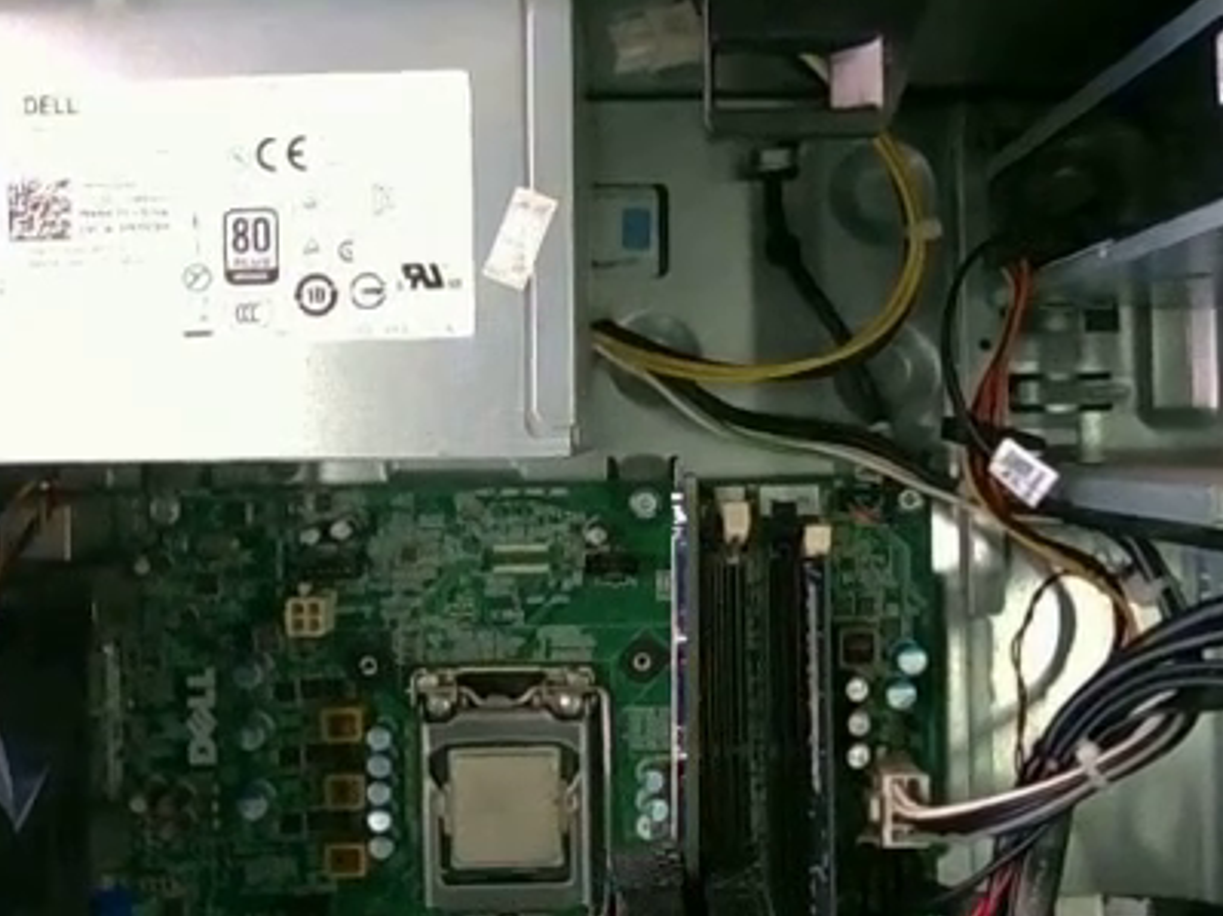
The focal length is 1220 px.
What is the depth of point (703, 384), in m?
0.34
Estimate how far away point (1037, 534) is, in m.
0.31
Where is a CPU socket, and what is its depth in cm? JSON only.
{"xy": [510, 736], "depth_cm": 32.7}
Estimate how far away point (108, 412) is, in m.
0.19
